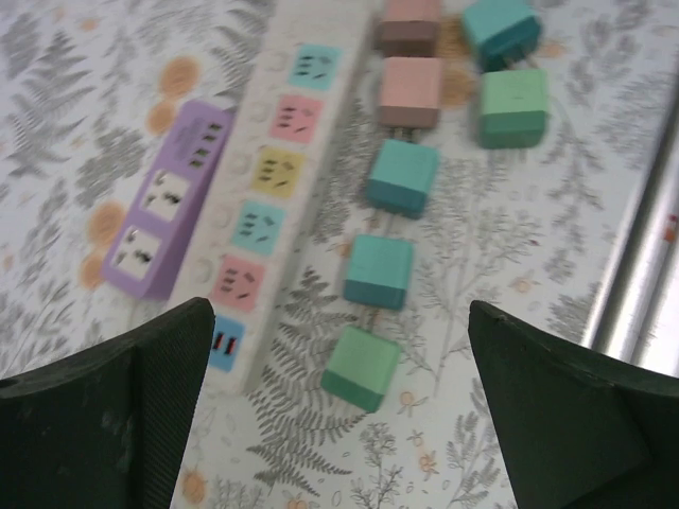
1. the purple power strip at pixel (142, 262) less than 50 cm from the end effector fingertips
Yes
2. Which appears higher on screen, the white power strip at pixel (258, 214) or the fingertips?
The white power strip at pixel (258, 214)
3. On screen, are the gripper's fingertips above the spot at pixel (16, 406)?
Yes
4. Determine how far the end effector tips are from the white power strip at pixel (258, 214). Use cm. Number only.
16.5
